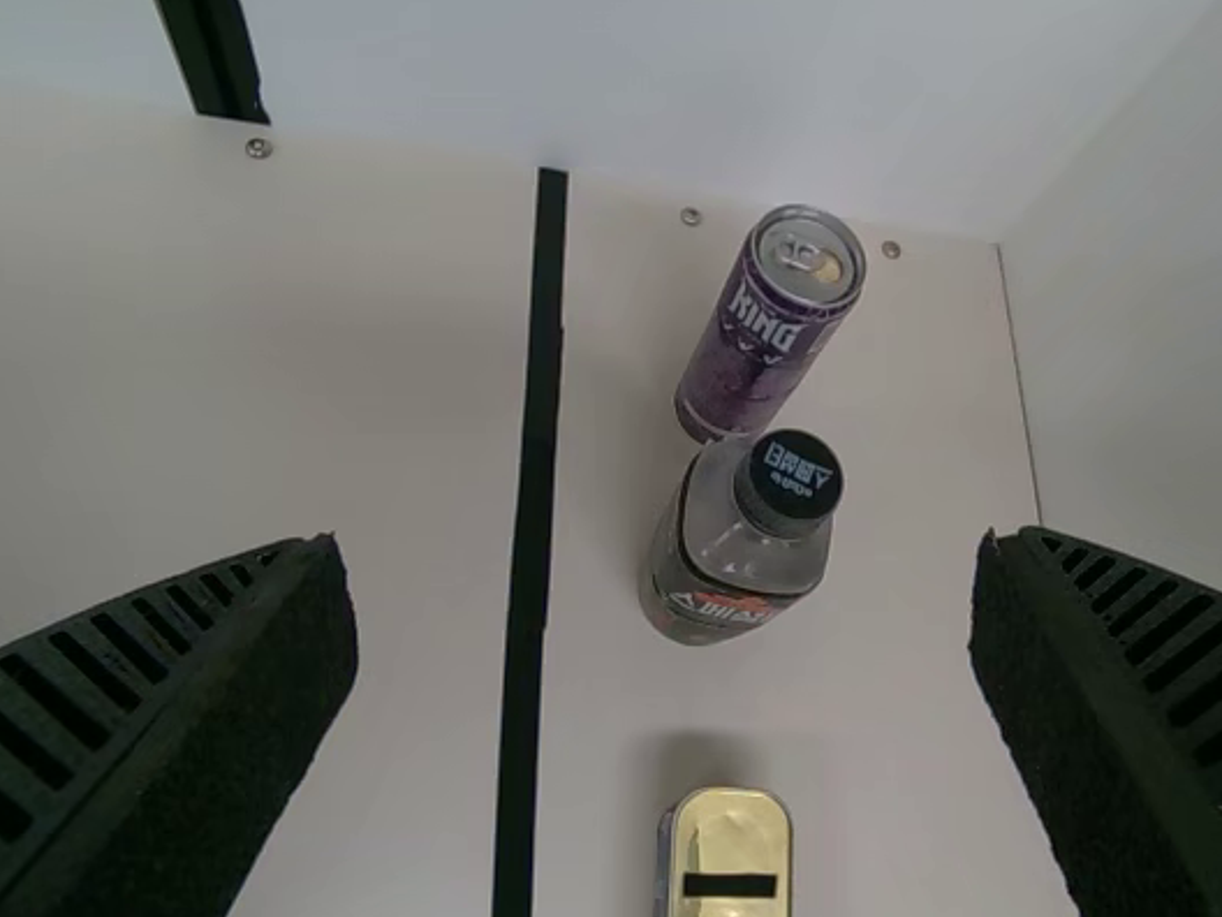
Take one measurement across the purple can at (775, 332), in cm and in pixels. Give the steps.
Physical span ~ 5.2 cm
Edges: (717, 305), (818, 352)
Span in the image = sqrt((818 - 717)**2 + (352 - 305)**2) = 111 px
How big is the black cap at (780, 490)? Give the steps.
Physical span ~ 4.1 cm
Edges: (751, 520), (825, 446)
Span in the image = sqrt((825 - 751)**2 + (520 - 446)**2) = 105 px
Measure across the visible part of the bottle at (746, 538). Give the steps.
Physical span ~ 7.1 cm
Edges: (667, 512), (825, 565)
Span in the image = sqrt((825 - 667)**2 + (565 - 512)**2) = 167 px
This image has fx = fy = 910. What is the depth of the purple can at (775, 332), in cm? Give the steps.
Depth = focal length * physical span / span in the image = 910 * 5.2 / 111 = 42.6 cm
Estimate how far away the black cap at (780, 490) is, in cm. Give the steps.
Depth = focal length * physical span / span in the image = 910 * 4.1 / 105 = 35.5 cm
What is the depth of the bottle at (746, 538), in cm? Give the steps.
Depth = focal length * physical span / span in the image = 910 * 7.1 / 167 = 38.7 cm
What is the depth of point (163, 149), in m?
0.505
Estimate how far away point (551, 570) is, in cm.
47.7
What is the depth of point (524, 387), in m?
0.511
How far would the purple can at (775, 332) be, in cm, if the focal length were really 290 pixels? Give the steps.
Depth = focal length * physical span / span in the image = 290 * 5.2 / 111 = 13.6 cm
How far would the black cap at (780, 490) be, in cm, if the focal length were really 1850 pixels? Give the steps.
Depth = focal length * physical span / span in the image = 1850 * 4.1 / 105 = 72.2 cm
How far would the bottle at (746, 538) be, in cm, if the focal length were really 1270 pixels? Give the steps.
Depth = focal length * physical span / span in the image = 1270 * 7.1 / 167 = 54.0 cm
